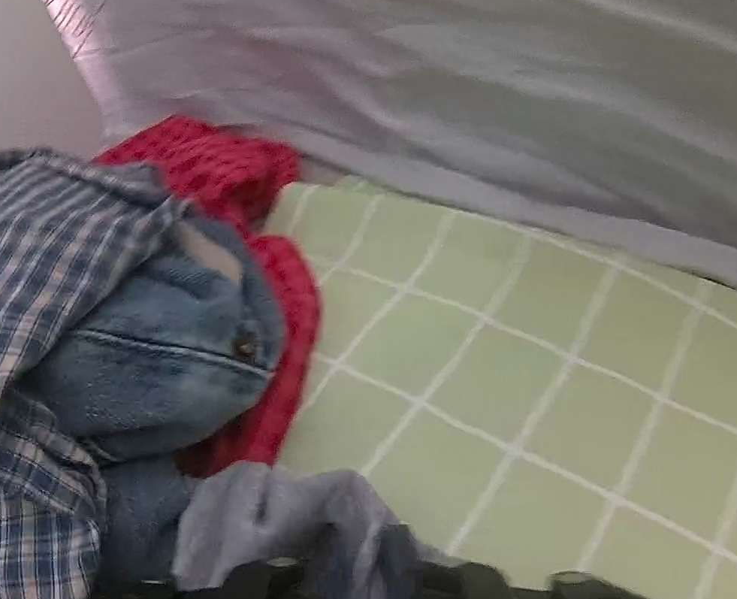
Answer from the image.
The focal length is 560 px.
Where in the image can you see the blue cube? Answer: not in view
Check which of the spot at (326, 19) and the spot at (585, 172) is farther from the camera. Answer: the spot at (326, 19)
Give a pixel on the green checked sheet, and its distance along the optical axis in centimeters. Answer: (626, 385), 18.9 cm
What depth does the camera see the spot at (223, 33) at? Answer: 35.3 cm
